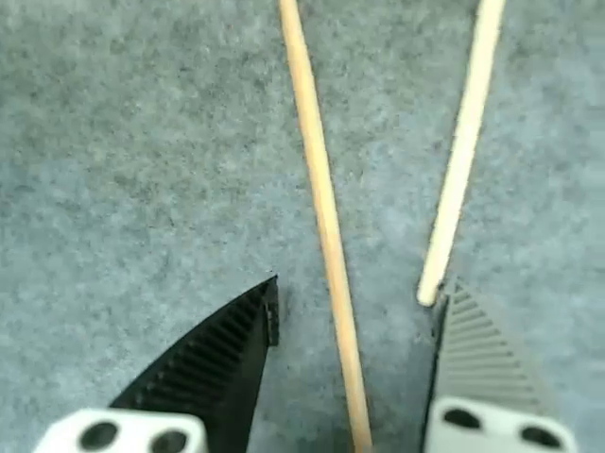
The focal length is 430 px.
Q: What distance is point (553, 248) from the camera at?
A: 11.4 centimetres
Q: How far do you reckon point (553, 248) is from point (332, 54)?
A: 7.7 centimetres
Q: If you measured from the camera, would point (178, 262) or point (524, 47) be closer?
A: point (524, 47)
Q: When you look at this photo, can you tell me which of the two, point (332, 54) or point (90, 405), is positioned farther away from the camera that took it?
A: point (90, 405)
